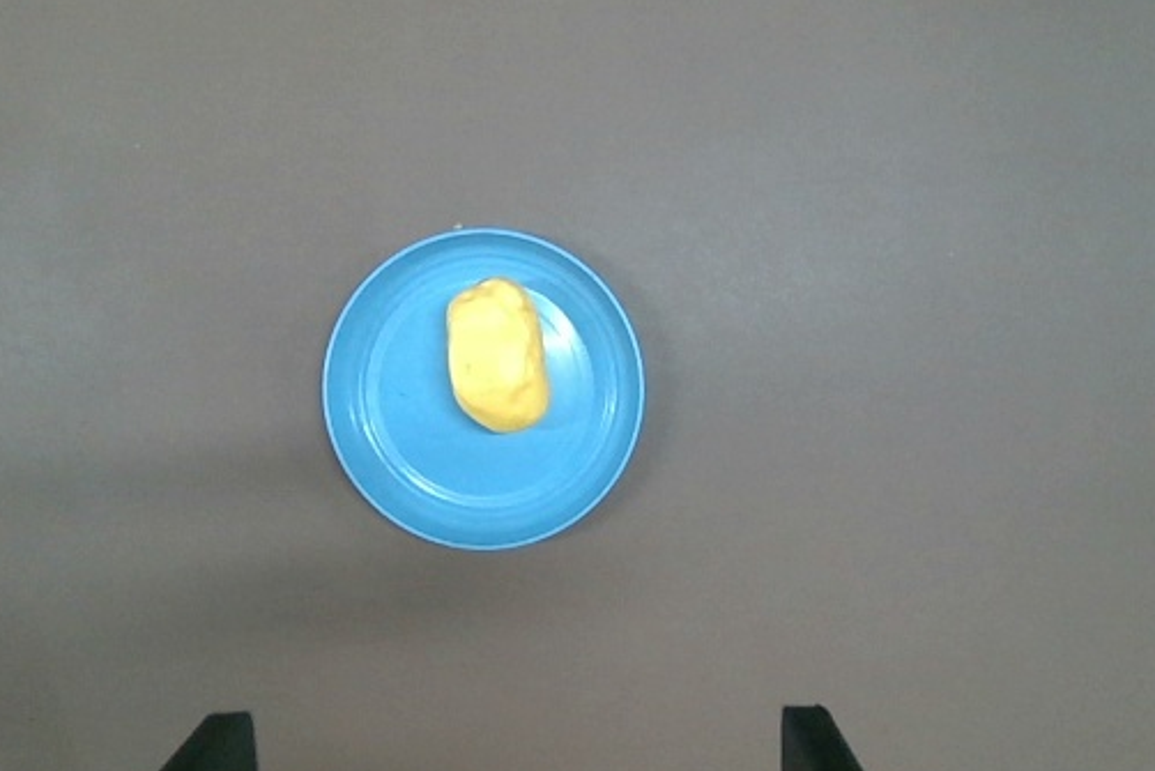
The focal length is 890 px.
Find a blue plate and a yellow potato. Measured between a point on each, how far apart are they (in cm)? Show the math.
Blue plate: pixel (463, 486), depth ≈ 56.5 cm
Yellow potato: pixel (498, 367), depth ≈ 51.7 cm
Offset in the image plane ≈ 7.9 cm
Depth offset = 56.5 - 51.7 = 4.8 cm
Straight-line distance = sqrt(offset in the image plane^2 + depth offset^2) = sqrt(7.9^2 + 4.8^2) = 9.2 cm
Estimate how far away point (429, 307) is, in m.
0.562
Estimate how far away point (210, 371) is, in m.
0.568
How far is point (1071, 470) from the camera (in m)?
0.573
